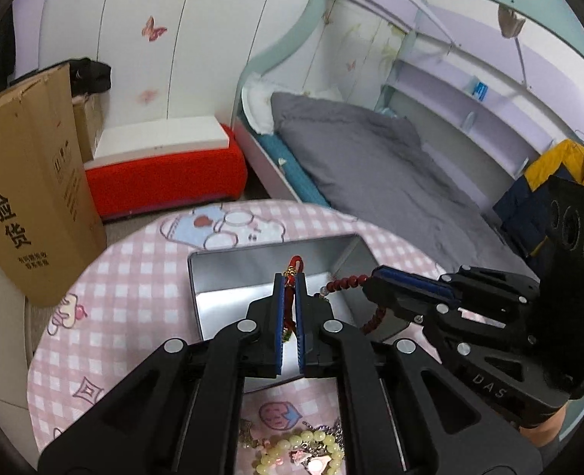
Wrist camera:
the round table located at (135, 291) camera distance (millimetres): 171
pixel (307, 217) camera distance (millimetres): 290
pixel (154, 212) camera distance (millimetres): 1041
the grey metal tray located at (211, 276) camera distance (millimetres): 170
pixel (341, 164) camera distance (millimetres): 843
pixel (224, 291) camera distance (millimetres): 198
